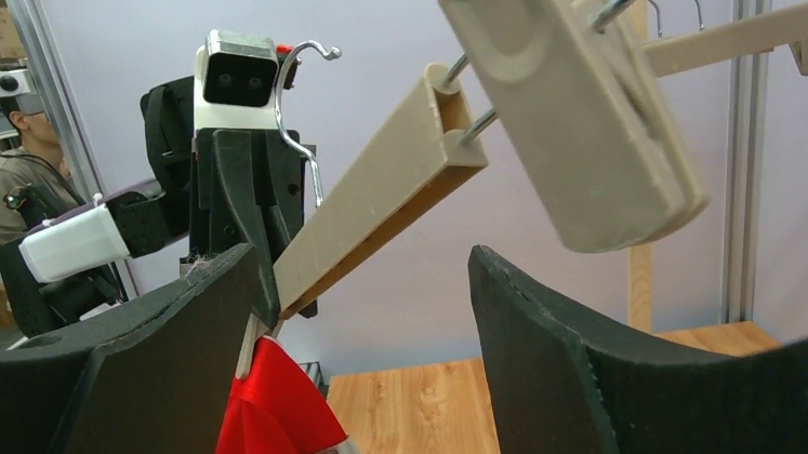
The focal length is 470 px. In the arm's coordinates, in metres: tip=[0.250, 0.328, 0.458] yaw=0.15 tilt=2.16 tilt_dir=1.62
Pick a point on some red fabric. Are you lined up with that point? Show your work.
Red fabric: at (281, 425)
Going straight down, the gripper lands at: (362, 257)
Error right in the picture ≈ -0.069 m
Error up in the picture ≈ 0.076 m (measured parallel to the ground, though from here the point appears below the landing spot)
Picture right, in the arm's axes = (cos(yaw), sin(yaw)) = (cos(0.15), sin(0.15)) = (0.989, 0.149)
Picture up, in the arm's axes = (-sin(yaw), cos(yaw)) = (-0.149, 0.989)
Move = error right × picture right + error up × picture up = -0.069 × (0.989, 0.149) + 0.076 × (-0.149, 0.989) = (-0.080, 0.065) m
Target = tip + move = (0.250, 0.328) + (-0.080, 0.065) = (0.170, 0.393) m
Length of the move = √((-0.080)² + 0.065²) = 0.103 m
Lined up (within 0.02 m)? 0.103 ≥ 0.02, so no
